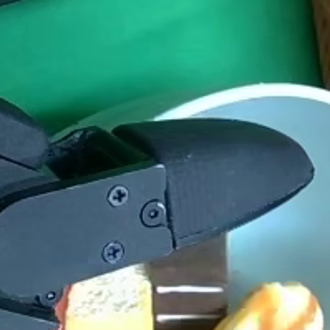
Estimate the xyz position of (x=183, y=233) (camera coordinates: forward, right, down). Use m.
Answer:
(0.113, 0.003, 0.012)

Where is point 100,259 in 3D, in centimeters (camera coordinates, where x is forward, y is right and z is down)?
(10.6, -1.0, 1.5)

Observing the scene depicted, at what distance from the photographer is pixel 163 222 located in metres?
0.111

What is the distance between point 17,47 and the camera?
0.785ft

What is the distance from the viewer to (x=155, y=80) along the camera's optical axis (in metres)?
0.276

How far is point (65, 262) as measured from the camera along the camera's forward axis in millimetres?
103

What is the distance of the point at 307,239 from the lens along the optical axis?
0.941 feet

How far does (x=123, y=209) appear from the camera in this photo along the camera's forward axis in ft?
0.350

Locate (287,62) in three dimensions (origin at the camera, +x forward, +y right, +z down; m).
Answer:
(0.316, 0.060, -0.050)

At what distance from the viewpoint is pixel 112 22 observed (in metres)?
0.258

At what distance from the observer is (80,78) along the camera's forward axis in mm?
257

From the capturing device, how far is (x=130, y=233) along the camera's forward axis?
0.108 m
